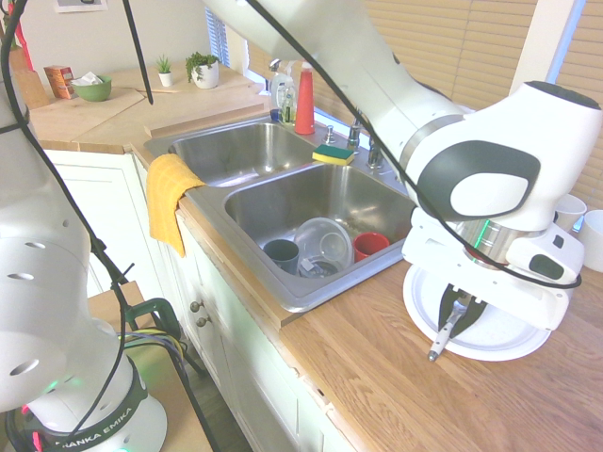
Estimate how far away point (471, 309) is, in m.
0.489
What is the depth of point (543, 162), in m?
0.331
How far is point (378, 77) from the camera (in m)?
0.375
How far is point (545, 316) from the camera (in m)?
0.420
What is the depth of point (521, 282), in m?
0.424
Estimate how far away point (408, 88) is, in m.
0.394
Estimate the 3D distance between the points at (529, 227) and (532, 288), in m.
0.088
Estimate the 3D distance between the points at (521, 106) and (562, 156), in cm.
5.9
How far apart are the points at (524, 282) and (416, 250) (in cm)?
12.9
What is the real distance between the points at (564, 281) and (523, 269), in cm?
3.8
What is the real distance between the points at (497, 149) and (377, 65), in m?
0.142
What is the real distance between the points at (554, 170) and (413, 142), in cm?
12.8
